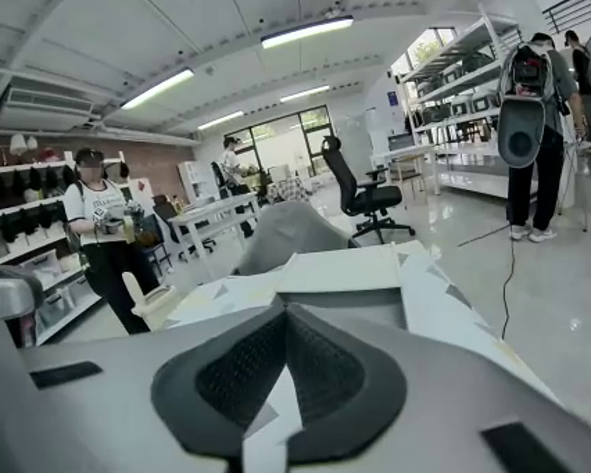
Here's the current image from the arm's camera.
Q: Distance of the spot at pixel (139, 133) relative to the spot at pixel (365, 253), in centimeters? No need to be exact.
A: 494 cm
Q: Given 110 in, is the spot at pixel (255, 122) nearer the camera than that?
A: no
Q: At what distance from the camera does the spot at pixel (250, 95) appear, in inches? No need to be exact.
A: 154 in
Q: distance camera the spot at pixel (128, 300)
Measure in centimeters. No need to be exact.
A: 121 cm
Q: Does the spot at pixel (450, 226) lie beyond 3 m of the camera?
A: no
